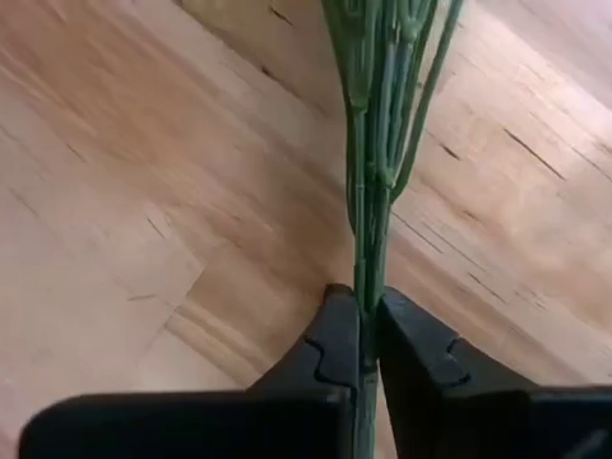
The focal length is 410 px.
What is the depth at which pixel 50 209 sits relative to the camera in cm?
11.5

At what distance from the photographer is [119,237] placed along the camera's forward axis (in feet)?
0.374

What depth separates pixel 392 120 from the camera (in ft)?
0.311

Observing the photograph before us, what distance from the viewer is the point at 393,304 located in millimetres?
91

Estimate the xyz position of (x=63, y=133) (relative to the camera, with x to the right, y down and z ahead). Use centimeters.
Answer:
(-6.4, -2.5, 11.3)

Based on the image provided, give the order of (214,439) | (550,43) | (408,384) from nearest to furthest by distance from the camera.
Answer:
1. (214,439)
2. (408,384)
3. (550,43)

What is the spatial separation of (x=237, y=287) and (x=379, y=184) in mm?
47

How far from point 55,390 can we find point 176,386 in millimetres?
34

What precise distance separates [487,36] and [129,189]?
0.334ft

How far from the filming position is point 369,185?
0.097 metres

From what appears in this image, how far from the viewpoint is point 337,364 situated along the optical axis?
0.213ft

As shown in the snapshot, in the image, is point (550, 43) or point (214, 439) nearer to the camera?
point (214, 439)

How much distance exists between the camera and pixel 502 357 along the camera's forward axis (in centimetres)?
10.9

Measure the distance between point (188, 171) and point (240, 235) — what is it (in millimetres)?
22

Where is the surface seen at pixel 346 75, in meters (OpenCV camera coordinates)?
(0.010, -0.036, 0.097)

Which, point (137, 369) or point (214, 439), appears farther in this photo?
point (137, 369)

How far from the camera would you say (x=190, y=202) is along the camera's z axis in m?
0.112
